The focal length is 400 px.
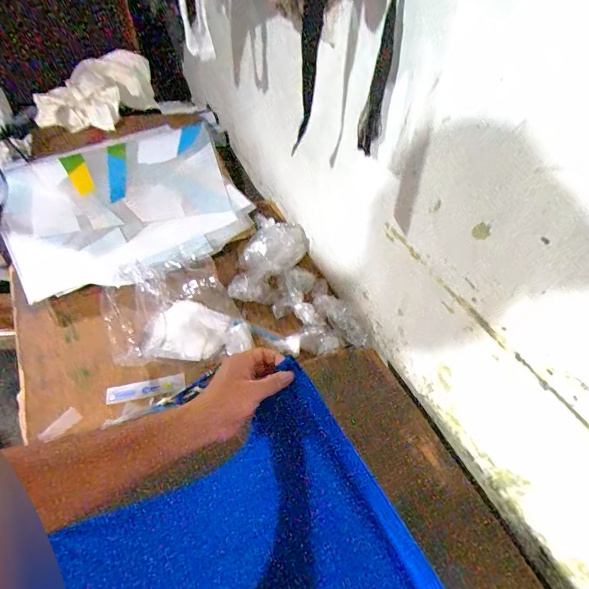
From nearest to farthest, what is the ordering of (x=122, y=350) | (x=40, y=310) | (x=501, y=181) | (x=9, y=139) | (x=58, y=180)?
1. (x=501, y=181)
2. (x=122, y=350)
3. (x=40, y=310)
4. (x=58, y=180)
5. (x=9, y=139)

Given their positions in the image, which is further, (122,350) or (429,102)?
(122,350)

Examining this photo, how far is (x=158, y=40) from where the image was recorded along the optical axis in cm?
106.1

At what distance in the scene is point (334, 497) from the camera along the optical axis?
0.48 metres

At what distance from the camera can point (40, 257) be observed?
2.817 ft

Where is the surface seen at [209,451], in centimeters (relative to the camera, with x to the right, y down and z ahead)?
(-9.8, 18.2, 45.8)

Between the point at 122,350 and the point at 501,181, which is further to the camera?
the point at 122,350

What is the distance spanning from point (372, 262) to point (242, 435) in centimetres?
38.3

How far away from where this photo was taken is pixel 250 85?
3.136 feet

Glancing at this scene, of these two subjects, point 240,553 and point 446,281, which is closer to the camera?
point 240,553

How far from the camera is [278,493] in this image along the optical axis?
483mm

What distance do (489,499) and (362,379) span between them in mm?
252

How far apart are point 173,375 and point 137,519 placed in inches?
11.18

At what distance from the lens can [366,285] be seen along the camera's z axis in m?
0.74

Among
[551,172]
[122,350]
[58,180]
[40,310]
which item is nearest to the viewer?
[551,172]

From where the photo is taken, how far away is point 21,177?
0.90 meters

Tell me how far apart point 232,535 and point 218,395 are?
17.9cm

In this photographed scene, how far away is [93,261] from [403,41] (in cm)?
72.8

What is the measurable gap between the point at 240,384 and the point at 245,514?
16.3 centimetres

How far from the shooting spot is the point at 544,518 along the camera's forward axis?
496 mm

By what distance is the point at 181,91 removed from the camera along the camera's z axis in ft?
4.61

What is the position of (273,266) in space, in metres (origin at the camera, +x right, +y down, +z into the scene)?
(-0.043, -0.059, 0.817)

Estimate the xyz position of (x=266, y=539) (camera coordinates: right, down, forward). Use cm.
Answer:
(-3.3, 29.0, 47.0)
